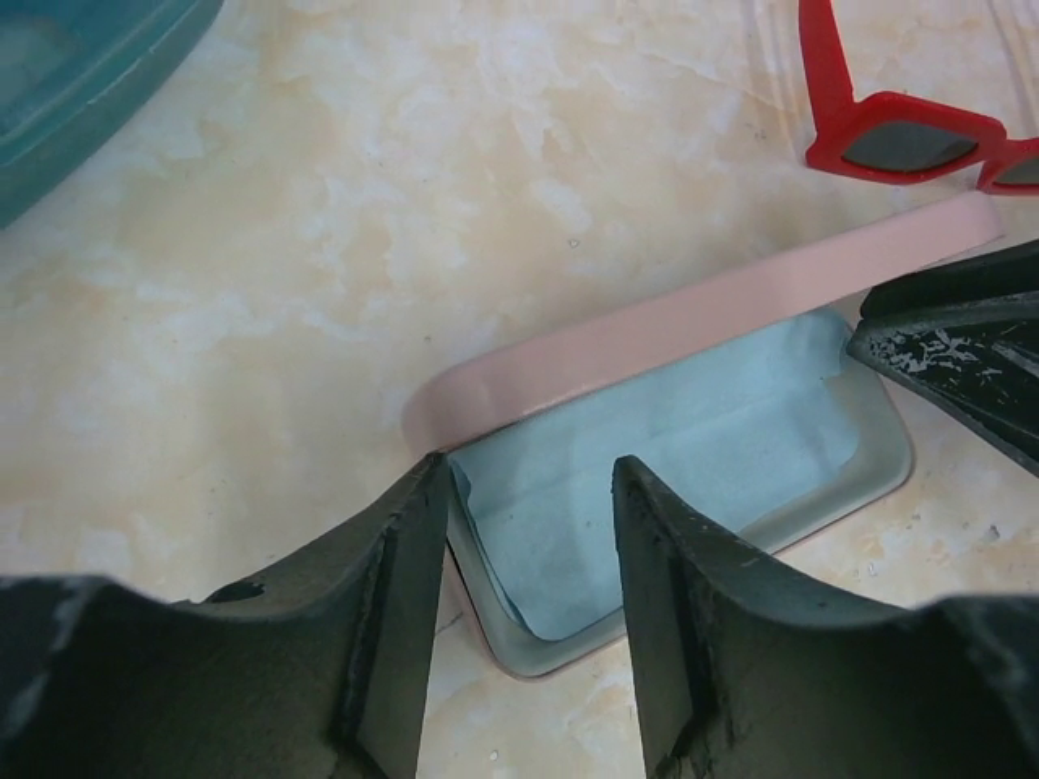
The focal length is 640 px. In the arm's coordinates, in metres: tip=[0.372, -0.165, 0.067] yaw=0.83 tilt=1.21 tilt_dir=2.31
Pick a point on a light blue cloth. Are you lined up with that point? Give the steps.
Light blue cloth: pixel (741, 426)
Going straight down, the gripper lands at: (504, 498)
Offset right in the picture ≈ 0.085 m
Offset up in the picture ≈ 0.029 m
Picture right, in the arm's axes = (cos(yaw), sin(yaw)) = (cos(0.83), sin(0.83)) = (0.675, 0.738)
Picture up, in the arm's axes = (-sin(yaw), cos(yaw)) = (-0.738, 0.675)
Move = offset right × picture right + offset up × picture up = 0.085 × (0.675, 0.738) + 0.029 × (-0.738, 0.675) = (0.036, 0.082) m
Target = tip + move = (0.372, -0.165) + (0.036, 0.082) = (0.408, -0.083) m
Distance to move = √(0.036² + 0.082²) = 0.090 m
Lined up (within 0.02 m)? 0.090 ≥ 0.02, so no
